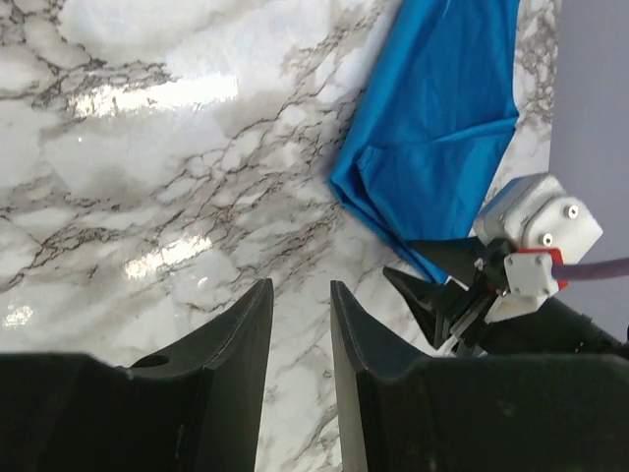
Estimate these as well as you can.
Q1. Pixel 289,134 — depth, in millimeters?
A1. 268 mm.

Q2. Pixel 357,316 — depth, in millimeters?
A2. 105 mm.

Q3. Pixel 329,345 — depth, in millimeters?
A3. 339 mm.

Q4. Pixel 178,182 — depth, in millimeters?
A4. 224 mm.

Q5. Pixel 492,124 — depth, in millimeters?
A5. 440 mm.

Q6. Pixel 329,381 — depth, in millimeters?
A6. 348 mm.

